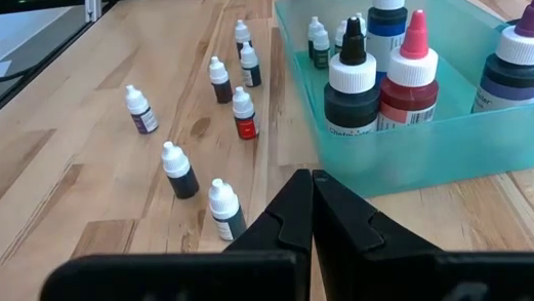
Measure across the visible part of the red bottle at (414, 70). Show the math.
Real size ≈ 2.6 cm
Endpoints: (387, 69), (434, 72)
Size in the image = √((434 - 387)² + (72 - 69)²) = 47 px
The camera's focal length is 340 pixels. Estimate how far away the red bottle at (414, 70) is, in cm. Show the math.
Distance from the camera = focal length · real size / size in the image = 340 · 2.6 / 47 = 18.8 cm
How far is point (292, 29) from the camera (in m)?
0.398
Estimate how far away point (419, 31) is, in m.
0.185
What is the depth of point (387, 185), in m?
0.227
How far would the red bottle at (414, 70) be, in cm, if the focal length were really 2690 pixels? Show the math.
Distance from the camera = focal length · real size / size in the image = 2690 · 2.6 / 47 = 148.8 cm
